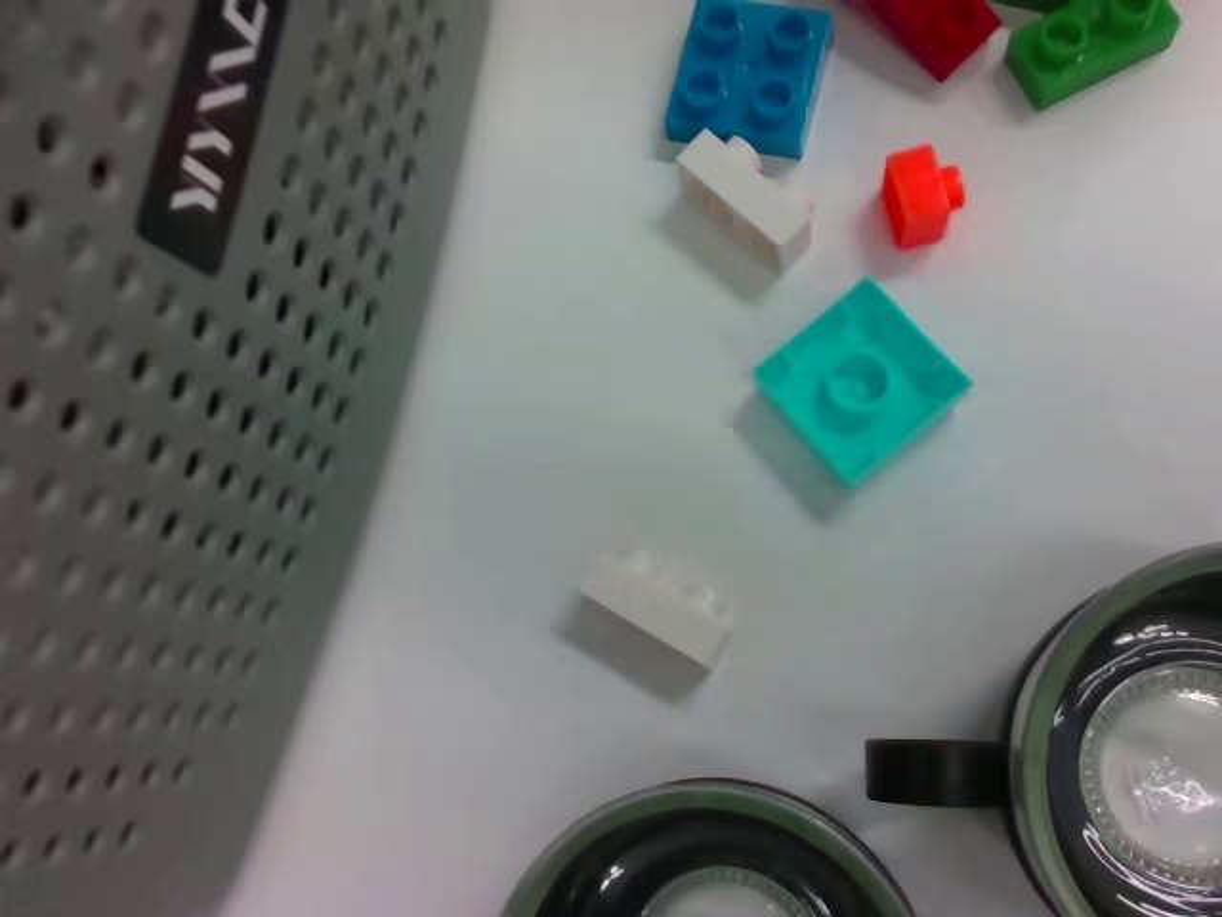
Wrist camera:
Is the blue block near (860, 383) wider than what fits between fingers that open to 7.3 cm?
no
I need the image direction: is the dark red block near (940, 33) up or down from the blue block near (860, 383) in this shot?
up
